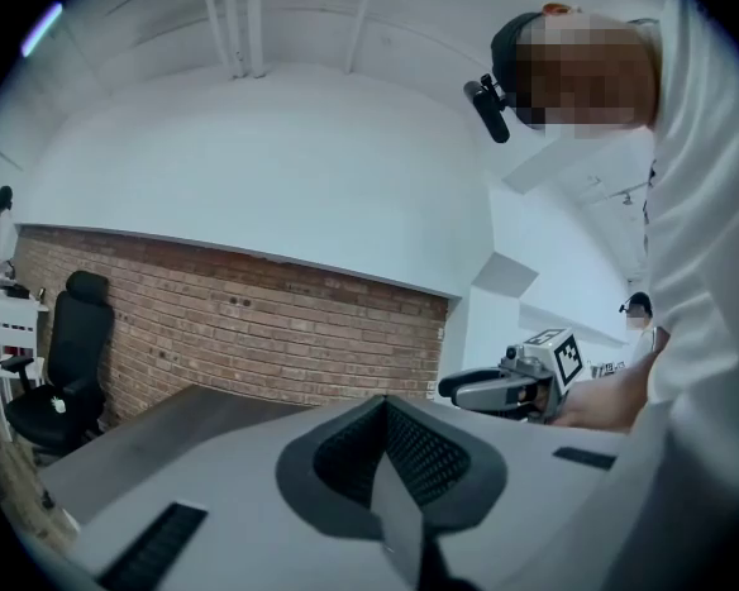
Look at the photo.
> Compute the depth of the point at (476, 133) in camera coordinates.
112cm
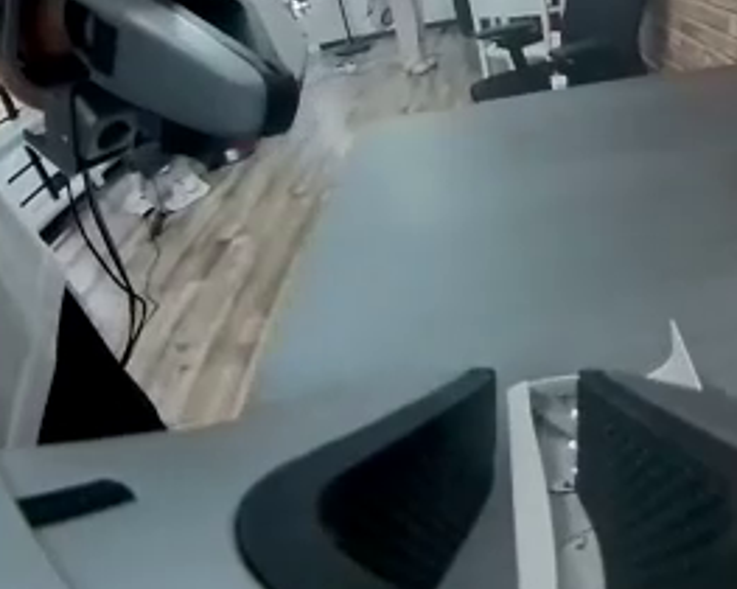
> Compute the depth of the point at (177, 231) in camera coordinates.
237cm
